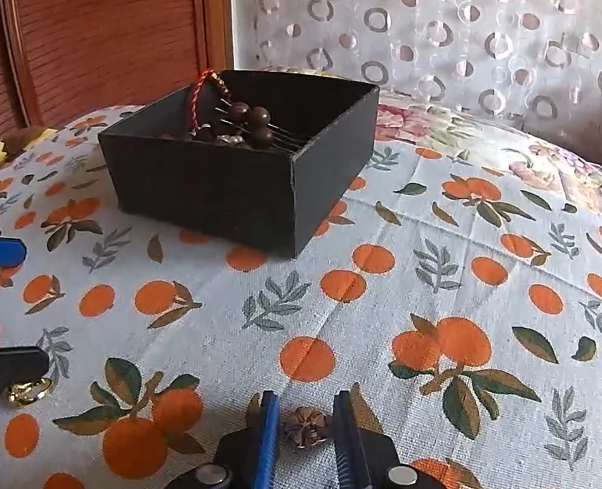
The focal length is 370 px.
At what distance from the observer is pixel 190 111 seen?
0.808ft

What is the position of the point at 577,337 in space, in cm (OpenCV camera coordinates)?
(13.7, 3.9, 14.2)

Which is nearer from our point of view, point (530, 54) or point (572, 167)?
point (572, 167)

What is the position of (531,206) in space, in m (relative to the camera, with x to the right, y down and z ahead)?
(0.161, -0.034, 0.226)

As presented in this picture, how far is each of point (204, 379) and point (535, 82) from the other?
2.07m

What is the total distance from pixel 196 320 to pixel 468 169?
21.9 cm

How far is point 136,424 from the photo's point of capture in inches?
4.56

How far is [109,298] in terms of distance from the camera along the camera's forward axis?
0.16 metres

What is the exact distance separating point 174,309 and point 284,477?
0.09 meters

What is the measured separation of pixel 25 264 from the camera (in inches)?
7.42

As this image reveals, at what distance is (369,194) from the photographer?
227 millimetres

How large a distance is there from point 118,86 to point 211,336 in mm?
1072

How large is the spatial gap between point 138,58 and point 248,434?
1191 millimetres

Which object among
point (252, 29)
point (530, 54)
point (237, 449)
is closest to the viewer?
point (237, 449)

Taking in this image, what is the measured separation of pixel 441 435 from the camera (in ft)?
0.37

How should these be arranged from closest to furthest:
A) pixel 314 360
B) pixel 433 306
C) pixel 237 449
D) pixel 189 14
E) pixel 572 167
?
pixel 237 449 < pixel 314 360 < pixel 433 306 < pixel 572 167 < pixel 189 14

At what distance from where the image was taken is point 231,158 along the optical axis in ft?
0.51

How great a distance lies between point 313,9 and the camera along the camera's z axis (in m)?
1.80

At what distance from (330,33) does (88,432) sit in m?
2.18

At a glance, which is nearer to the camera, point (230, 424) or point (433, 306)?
point (230, 424)

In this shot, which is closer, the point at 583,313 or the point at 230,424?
the point at 230,424

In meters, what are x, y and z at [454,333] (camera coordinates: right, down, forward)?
(0.066, 0.036, 0.146)

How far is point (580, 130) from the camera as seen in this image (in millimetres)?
1492
